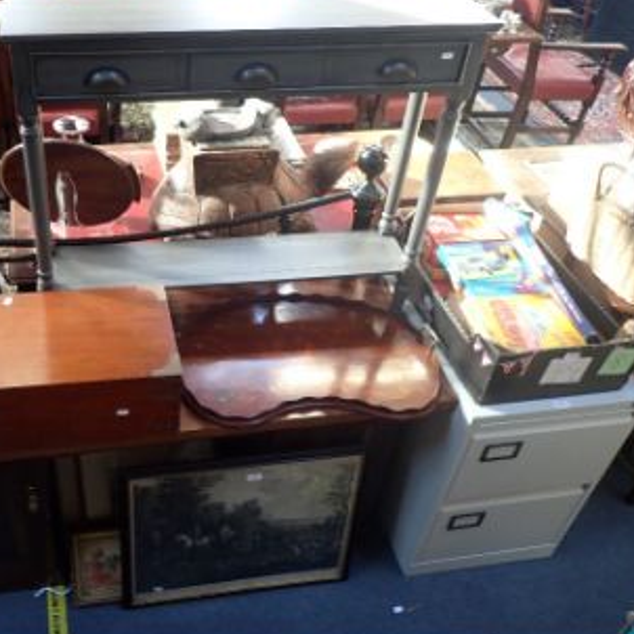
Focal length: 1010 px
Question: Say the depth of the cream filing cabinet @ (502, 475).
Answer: 2.5 metres

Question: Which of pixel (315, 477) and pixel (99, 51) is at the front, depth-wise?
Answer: Pixel (99, 51)

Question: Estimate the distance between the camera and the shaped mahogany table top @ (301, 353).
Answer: 2.4 metres

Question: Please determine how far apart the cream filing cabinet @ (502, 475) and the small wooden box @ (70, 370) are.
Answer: 1.1 metres

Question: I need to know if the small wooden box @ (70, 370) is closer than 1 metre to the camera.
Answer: Nope

